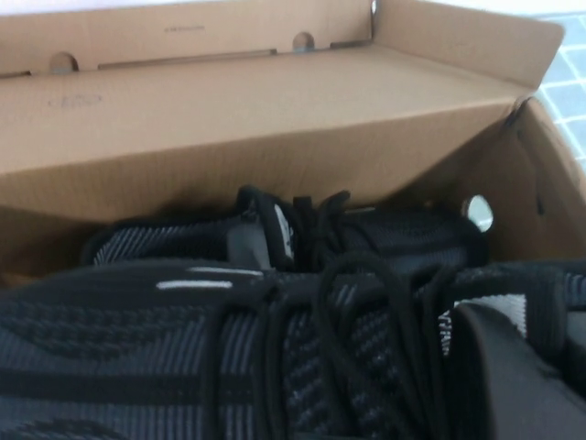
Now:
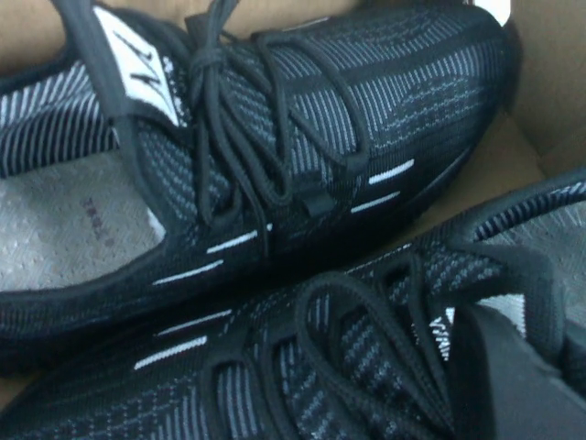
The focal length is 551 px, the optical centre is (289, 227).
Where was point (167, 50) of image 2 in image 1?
[292, 222]
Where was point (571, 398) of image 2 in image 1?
on the gripper
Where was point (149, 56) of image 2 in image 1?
[287, 227]
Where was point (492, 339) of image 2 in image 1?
on the gripper
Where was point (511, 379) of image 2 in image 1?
on the gripper
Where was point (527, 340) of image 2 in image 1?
on the gripper
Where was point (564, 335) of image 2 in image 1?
on the gripper
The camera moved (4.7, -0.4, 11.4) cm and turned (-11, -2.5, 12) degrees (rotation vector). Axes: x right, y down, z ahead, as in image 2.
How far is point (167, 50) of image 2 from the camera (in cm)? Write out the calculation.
In image 1: (292, 222)
Lens distortion: small
Without the rotation = (292, 222) rotated by (11, 2.5, -12) degrees = (304, 112)
Disparity in x = 304 - 167 = 137 px
Pixels from centre = 304 - 289 = 15 px
Depth = (focal length * move right - pixels from centre * move ahead) / disparity = (551 * 4.7 - 15 * 11.4) / 137 = (2589.7 - 171) / 137 = 2418.7 / 137 = 17.7 cm
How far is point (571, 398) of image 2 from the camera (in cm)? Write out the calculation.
In image 1: it moves with the camera, so can't triangulate
Estimated depth ~ 5.5 cm
